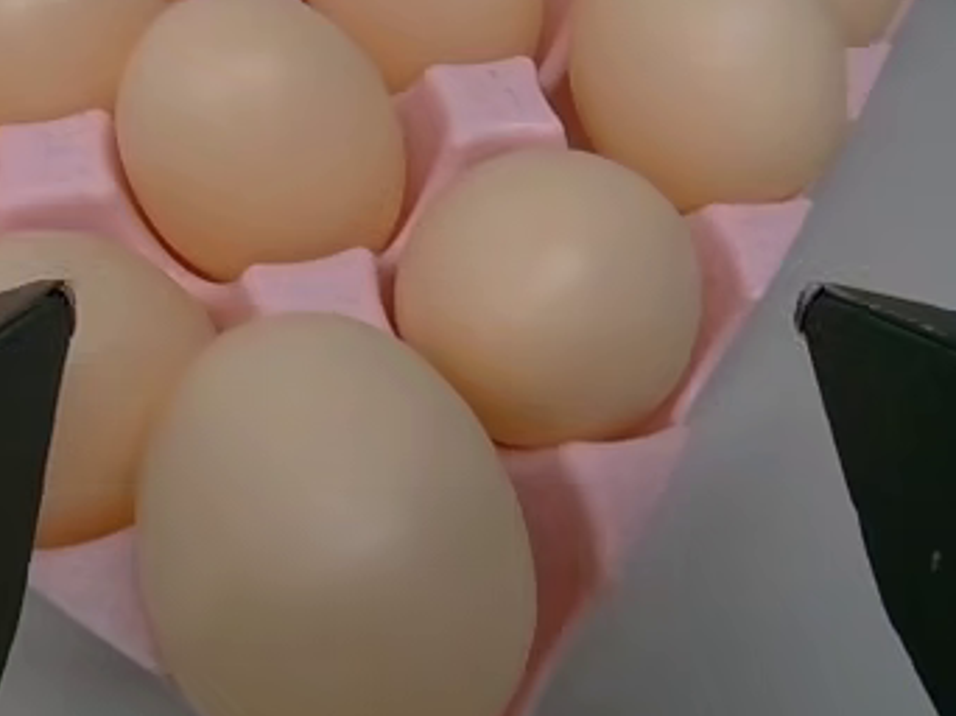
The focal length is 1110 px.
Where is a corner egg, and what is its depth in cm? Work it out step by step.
Location: (708, 62)
Opposite edges: (570, 67), (841, 56)
Size in pixels = sqrt((841 - 570)^2 + (67 - 56)^2) = 271 px
Real size ≈ 3.8 cm
Depth = focal length * real size / size in pixels = 1110 * 3.8 / 271 = 15.6 cm
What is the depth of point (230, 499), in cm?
10.3
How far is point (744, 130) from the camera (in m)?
0.15
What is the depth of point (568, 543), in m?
0.12
